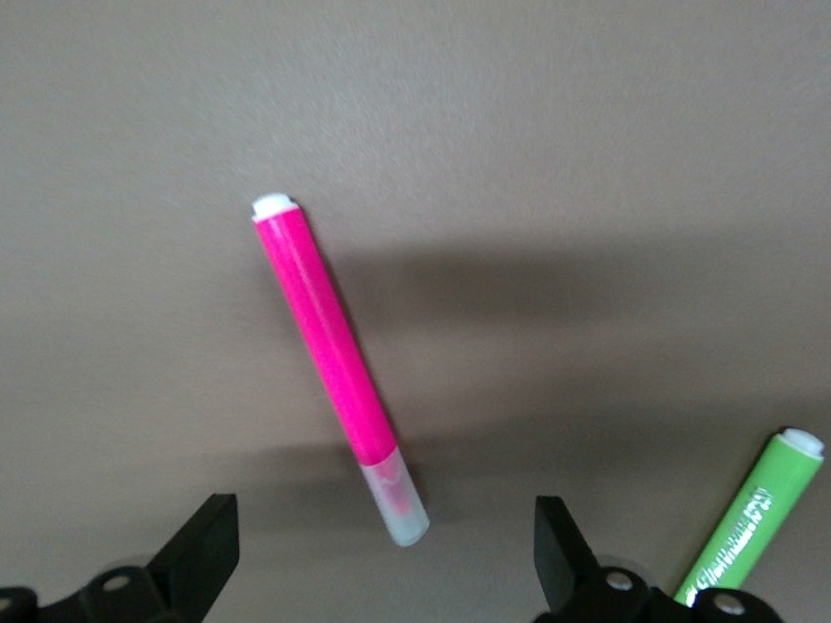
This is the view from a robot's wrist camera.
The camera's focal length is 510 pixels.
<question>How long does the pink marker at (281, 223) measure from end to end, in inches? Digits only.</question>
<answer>5.5</answer>
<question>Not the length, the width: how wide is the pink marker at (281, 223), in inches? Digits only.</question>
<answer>0.6</answer>
